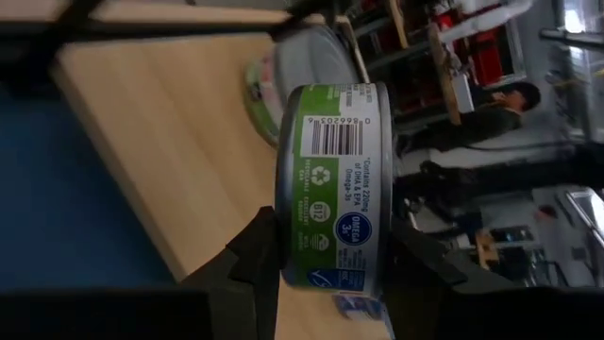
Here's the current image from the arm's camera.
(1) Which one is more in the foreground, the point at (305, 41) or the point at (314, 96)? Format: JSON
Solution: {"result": "point at (314, 96)"}
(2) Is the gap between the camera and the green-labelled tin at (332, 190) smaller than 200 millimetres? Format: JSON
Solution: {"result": true}
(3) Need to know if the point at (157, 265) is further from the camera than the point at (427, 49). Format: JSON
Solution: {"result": false}
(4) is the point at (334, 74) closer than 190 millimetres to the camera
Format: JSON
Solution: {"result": false}
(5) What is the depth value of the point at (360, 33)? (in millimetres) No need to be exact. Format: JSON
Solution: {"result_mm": 2849}
